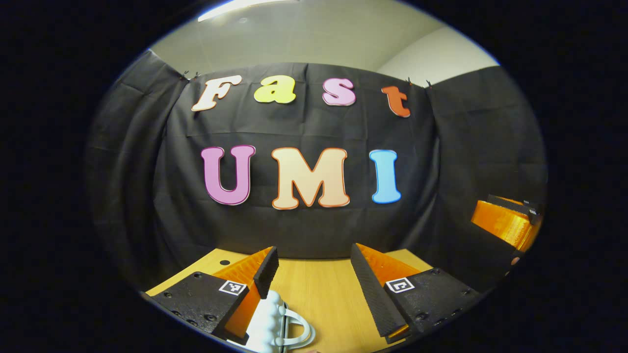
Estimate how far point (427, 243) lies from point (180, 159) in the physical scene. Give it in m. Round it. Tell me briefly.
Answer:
The actual distance between point (180, 159) and point (427, 243) is close to 1.48 m.
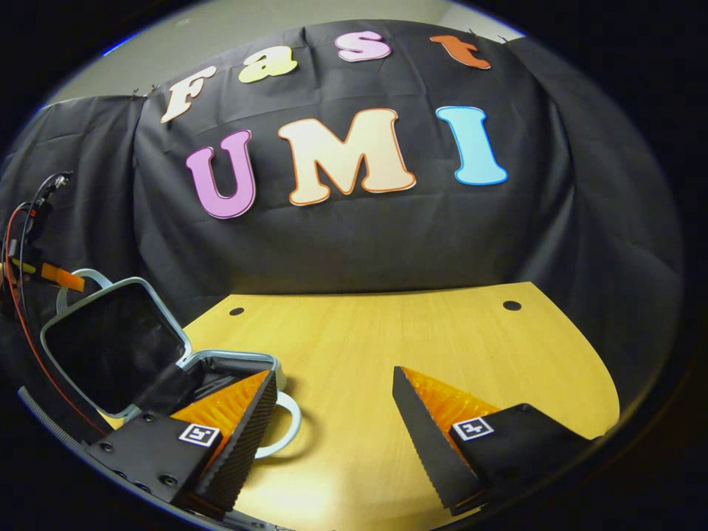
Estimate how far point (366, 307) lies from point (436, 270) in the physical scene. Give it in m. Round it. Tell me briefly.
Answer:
The actual distance between point (436, 270) and point (366, 307) is close to 0.25 m.
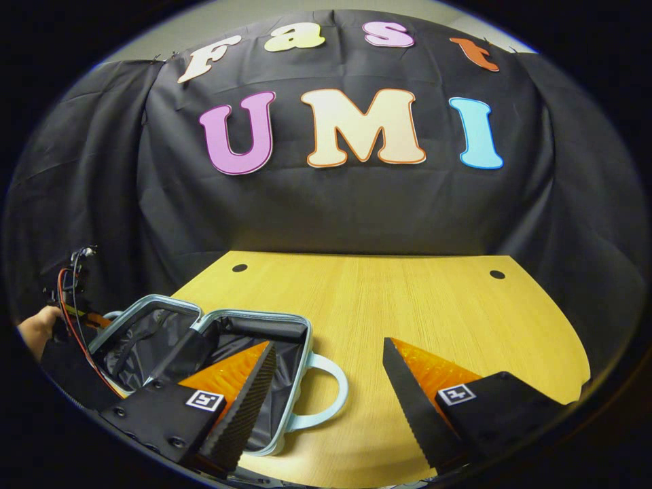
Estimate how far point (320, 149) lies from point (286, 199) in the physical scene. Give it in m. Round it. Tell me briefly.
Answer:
The actual distance between point (286, 199) and point (320, 149) is close to 0.22 m.
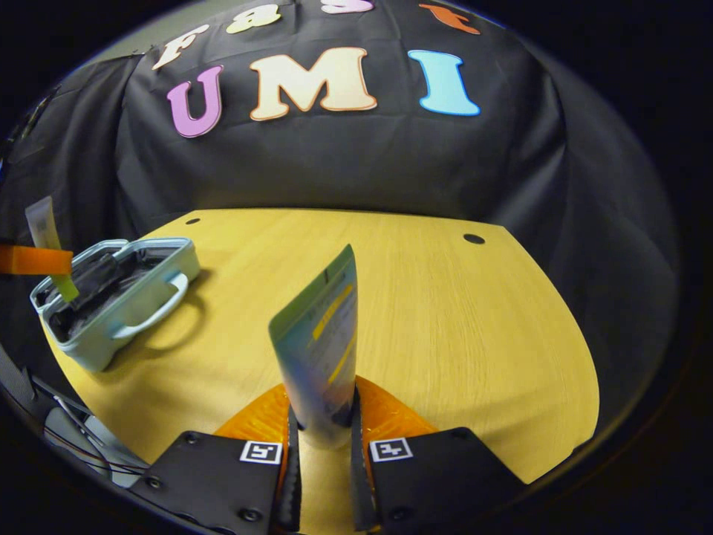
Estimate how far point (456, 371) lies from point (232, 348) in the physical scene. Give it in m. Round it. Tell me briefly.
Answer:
The actual distance between point (232, 348) and point (456, 371) is close to 0.27 m.
